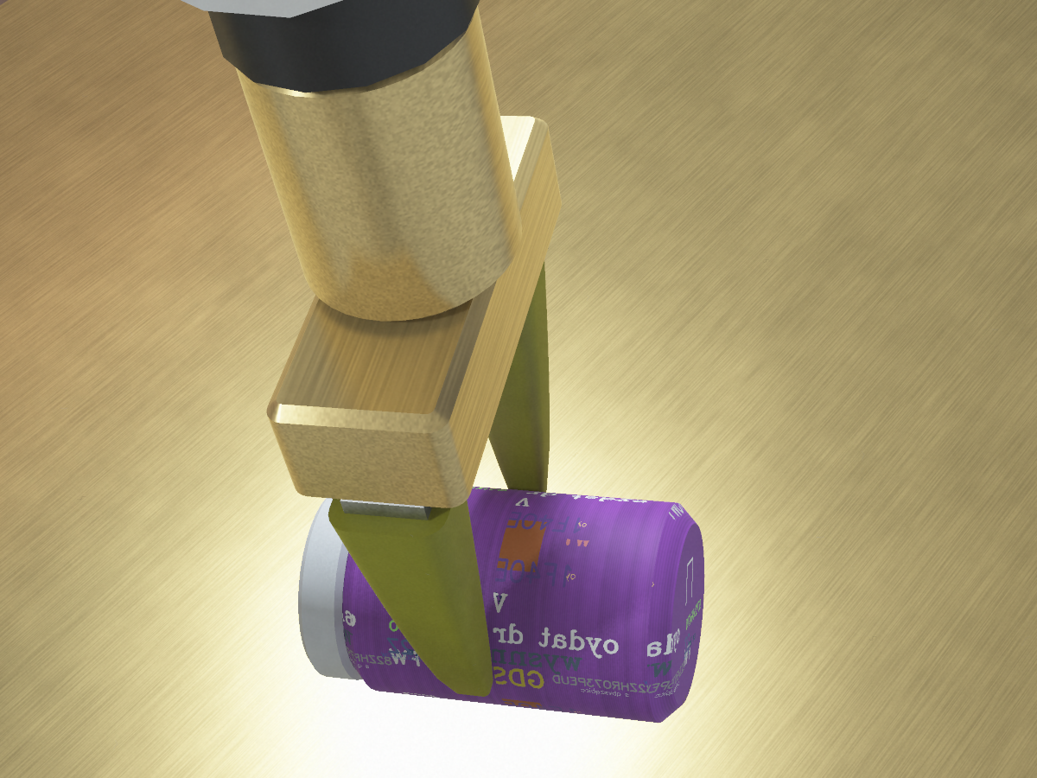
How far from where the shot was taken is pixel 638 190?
35.43 inches

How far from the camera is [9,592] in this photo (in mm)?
743

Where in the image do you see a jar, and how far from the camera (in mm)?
(550,606), 537 mm

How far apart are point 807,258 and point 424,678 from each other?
38.7cm

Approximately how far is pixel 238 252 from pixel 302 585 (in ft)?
1.12

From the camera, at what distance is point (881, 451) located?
792 mm

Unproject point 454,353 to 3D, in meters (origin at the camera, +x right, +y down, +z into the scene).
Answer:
(-0.016, -0.009, 0.439)

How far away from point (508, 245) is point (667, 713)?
0.584ft

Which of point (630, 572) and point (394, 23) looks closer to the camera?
point (394, 23)

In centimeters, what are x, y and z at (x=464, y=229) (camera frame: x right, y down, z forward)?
(-1.3, -3.9, 43.2)

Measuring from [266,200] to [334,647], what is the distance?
1.252 ft

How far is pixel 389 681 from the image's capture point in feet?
1.85

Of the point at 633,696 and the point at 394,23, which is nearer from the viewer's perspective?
the point at 394,23

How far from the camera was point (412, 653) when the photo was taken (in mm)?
552

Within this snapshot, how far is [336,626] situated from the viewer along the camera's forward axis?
22.05 inches

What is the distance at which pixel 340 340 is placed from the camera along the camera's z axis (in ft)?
1.47

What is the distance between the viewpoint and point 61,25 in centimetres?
98.4

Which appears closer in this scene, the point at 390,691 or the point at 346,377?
the point at 346,377
